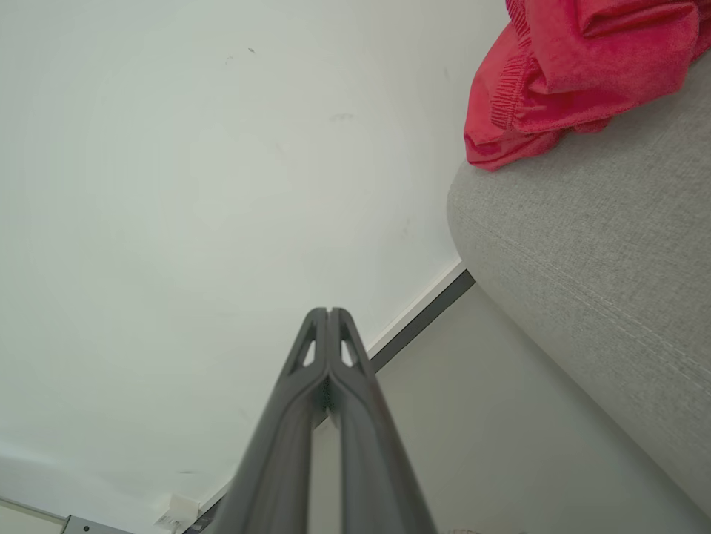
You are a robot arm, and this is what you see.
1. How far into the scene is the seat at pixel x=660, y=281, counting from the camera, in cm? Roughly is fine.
20 centimetres
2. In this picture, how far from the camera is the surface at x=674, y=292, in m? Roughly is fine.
0.19 metres
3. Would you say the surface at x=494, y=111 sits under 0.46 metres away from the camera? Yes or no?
yes
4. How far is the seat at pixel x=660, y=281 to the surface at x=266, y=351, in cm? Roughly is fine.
70 centimetres
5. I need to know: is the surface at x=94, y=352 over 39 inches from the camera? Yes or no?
no
